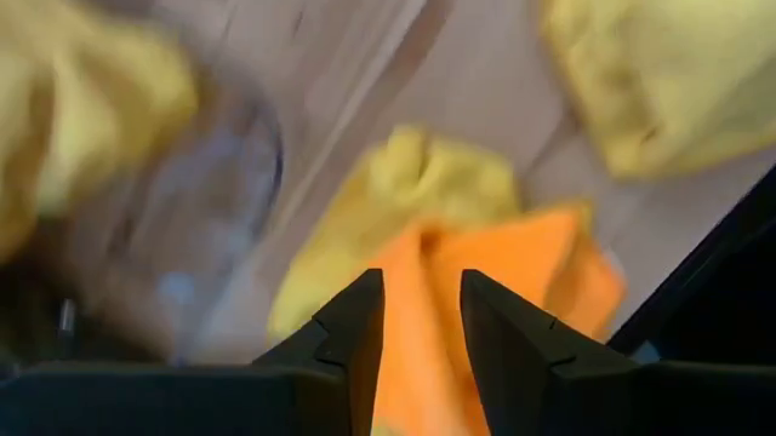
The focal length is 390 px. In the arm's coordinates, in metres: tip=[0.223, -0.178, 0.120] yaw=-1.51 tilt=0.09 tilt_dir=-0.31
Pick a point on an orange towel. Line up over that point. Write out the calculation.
Orange towel: pixel (537, 253)
Where the gripper would land: (405, 209)
Error right in the image ≈ 0.065 m
Error up in the image ≈ -0.020 m
Image right, in the arm's axes = (cos(yaw), sin(yaw)) = (cos(-1.51), sin(-1.51)) = (0.061, -0.998)
Image up, in the arm's axes = (-sin(yaw), cos(yaw)) = (0.998, 0.061)
Move = error right × image right + error up × image up = 0.065 × (0.061, -0.998) + (-0.020) × (0.998, 0.061) = (-0.016, -0.066) m
Target = tip + move = (0.223, -0.178) + (-0.016, -0.066) = (0.207, -0.244) m
Length of the move = √((-0.016)² + (-0.066)²) = 0.068 m
Lined up already (within 0.02 m)? 0.068 ≥ 0.02, so no
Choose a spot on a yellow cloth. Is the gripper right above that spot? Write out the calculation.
Yellow cloth: pixel (667, 61)
Where the gripper would land: (405, 209)
Error right in the image ≈ 0.111 m
Error up in the image ≈ 0.070 m
Image right, in the arm's axes = (cos(yaw), sin(yaw)) = (cos(-1.51), sin(-1.51)) = (0.061, -0.998)
Image up, in the arm's axes = (-sin(yaw), cos(yaw)) = (0.998, 0.061)
Move = error right × image right + error up × image up = 0.111 × (0.061, -0.998) + 0.070 × (0.998, 0.061) = (0.077, -0.107) m
Target = tip + move = (0.223, -0.178) + (0.077, -0.107) = (0.300, -0.285) m
Length of the move = √(0.077² + (-0.107)²) = 0.132 m
Lined up (within 0.02 m)? 0.132 ≥ 0.02, so no
